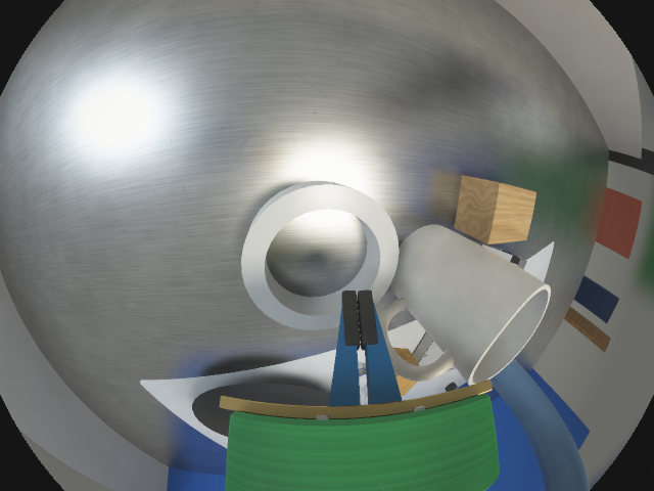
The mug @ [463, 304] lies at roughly 104 mm from the camera.
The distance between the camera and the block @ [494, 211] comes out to 135 mm.
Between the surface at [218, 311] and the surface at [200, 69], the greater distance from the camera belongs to the surface at [218, 311].
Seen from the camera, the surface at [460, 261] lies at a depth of 122 mm.
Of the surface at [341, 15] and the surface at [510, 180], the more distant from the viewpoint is the surface at [510, 180].
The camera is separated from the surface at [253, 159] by 128 mm.
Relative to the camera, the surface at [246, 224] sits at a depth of 143 mm.
